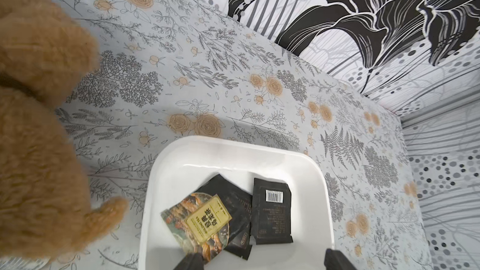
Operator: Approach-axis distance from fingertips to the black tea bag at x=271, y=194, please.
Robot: about 19.2 centimetres
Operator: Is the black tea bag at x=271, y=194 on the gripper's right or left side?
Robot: right
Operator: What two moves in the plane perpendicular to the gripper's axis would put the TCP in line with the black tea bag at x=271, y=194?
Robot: right by 1.9 centimetres and down by 12.5 centimetres
